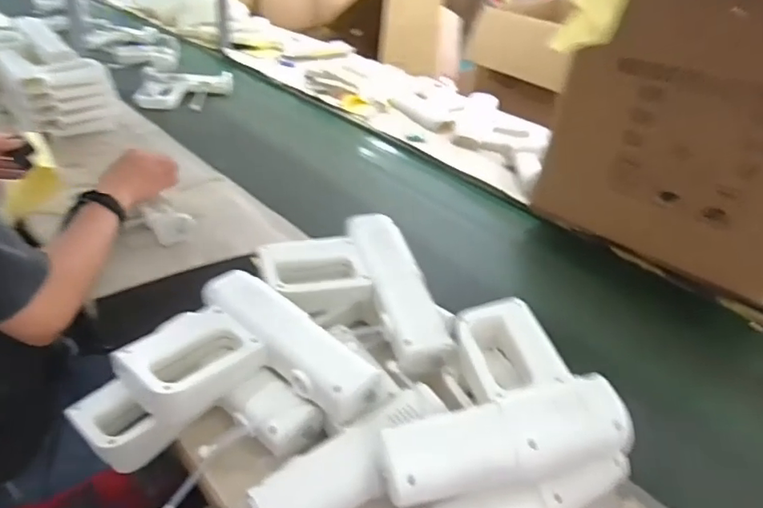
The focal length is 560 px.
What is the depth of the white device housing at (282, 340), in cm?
56.4
